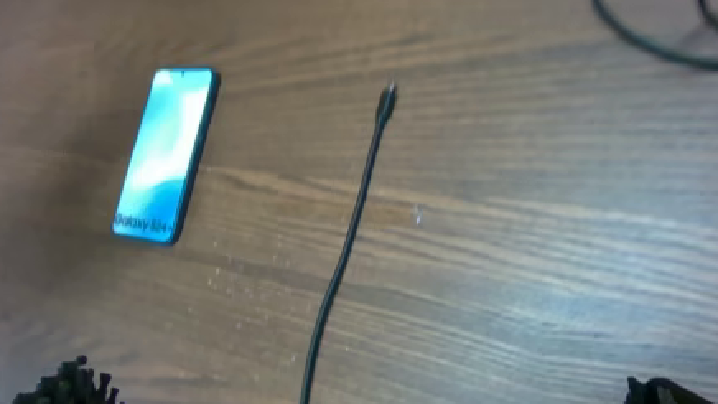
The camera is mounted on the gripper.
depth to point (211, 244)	43.9 centimeters
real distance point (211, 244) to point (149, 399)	13.1 centimeters
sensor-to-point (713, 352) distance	27.8 centimeters
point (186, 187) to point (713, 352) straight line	39.3 centimeters
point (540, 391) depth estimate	30.9 centimeters
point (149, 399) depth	42.7 centimeters
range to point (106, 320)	46.7 centimeters
